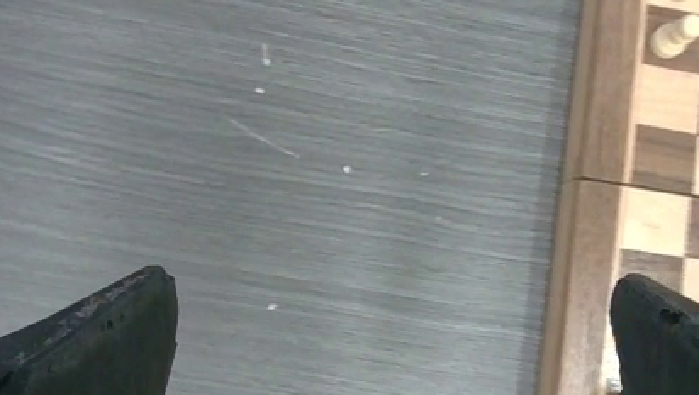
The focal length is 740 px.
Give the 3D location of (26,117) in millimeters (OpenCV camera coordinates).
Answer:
(-148, -37, 348)

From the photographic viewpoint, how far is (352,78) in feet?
1.17

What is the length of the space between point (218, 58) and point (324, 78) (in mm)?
51

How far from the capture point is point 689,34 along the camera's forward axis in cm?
31.4

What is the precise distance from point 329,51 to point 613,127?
0.457ft

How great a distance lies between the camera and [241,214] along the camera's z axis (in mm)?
347

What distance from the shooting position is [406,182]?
0.35 meters

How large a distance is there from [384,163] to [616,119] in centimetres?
11.1

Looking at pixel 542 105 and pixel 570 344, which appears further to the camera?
pixel 542 105

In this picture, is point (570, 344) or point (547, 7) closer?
point (570, 344)

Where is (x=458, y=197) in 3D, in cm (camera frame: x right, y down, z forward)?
(5.3, 0.0, 35.2)

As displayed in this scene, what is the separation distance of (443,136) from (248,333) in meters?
0.13

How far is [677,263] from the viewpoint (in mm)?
326

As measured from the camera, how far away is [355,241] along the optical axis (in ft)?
1.14

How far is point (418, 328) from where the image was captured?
34.4cm

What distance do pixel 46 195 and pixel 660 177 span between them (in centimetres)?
28.3

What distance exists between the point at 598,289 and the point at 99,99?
0.25 metres

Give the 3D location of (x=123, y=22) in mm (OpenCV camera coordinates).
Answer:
(-106, -82, 355)

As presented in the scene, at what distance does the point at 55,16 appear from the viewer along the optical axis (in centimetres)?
35.4

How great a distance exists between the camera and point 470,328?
345 mm

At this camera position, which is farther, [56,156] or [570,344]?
[56,156]
